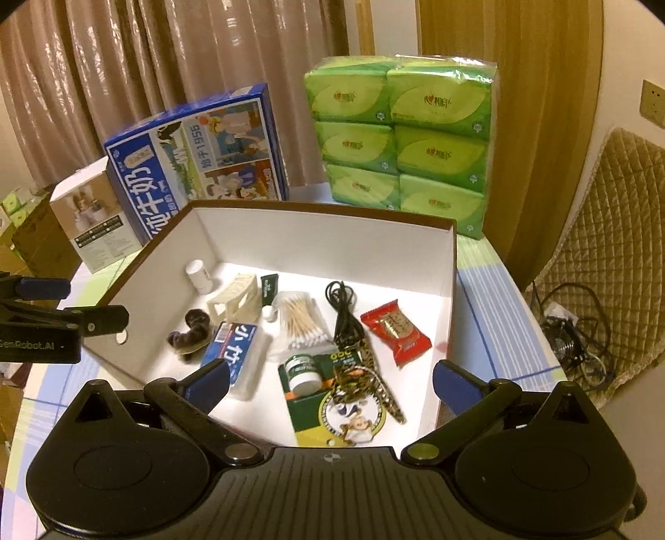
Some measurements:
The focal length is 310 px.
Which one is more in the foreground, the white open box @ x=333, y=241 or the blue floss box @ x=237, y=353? the blue floss box
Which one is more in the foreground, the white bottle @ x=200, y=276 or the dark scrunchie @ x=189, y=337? the dark scrunchie
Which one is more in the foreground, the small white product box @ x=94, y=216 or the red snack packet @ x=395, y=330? the red snack packet
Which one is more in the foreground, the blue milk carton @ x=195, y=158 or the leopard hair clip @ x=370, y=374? the leopard hair clip
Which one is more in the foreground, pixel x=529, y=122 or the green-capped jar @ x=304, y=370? the green-capped jar @ x=304, y=370
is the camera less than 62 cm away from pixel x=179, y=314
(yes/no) yes
